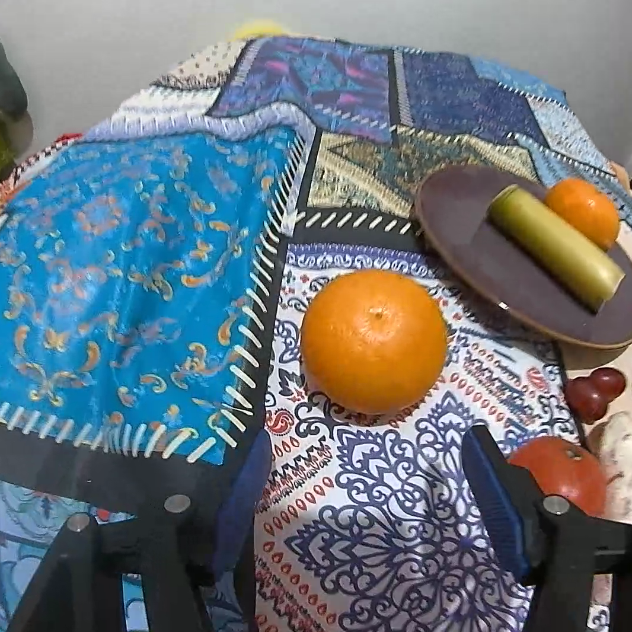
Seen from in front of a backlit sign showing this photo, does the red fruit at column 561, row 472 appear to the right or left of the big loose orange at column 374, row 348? Right.
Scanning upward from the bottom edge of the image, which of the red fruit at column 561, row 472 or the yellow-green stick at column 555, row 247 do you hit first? The red fruit.
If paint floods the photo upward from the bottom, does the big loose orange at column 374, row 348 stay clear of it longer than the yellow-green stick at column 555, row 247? No.
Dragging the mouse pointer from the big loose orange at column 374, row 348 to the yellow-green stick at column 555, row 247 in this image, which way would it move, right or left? Right.
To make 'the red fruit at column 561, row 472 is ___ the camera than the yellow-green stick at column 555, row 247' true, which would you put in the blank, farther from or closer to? Closer to.
